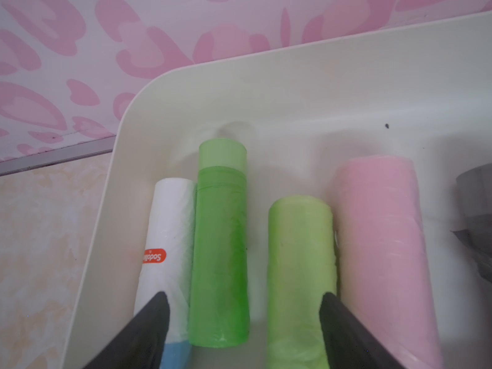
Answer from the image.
in-plane offset from the gripper's centerline to the shallow cream-white plastic storage box seen at (307, 96) (millimeters; count right and up as positive) = (55, 71)
gripper advance needed to reach the shallow cream-white plastic storage box seen at (307, 96) (millimeters) = 131
